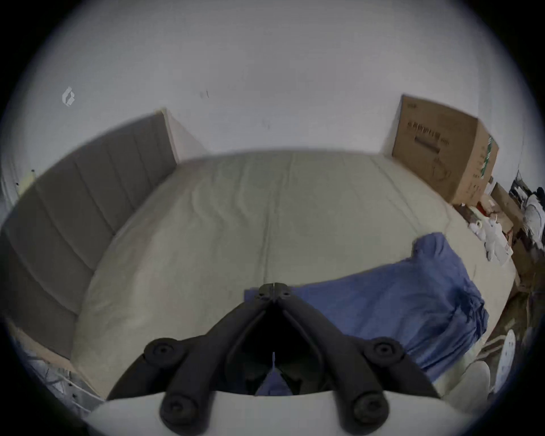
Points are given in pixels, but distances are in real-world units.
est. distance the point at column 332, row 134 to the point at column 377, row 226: 729 millimeters
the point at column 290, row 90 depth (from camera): 697 millimeters
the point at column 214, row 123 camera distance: 793 millimeters
